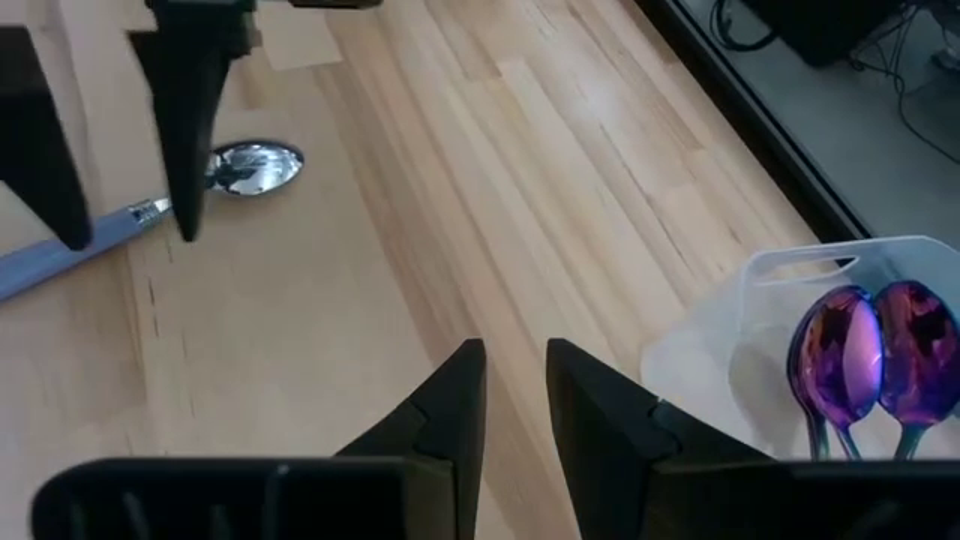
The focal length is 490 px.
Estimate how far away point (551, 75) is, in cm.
33.1
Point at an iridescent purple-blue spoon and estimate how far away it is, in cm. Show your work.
Location: (842, 347)
Endpoints: (841, 287), (841, 441)
Span in pixels = 441 - 287 = 154 px
Physical span ~ 7.6 cm
Depth = focal length * physical span / span in pixels = 490 * 7.6 / 154 = 24.2 cm
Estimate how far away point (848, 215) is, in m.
0.313
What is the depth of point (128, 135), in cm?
23.7
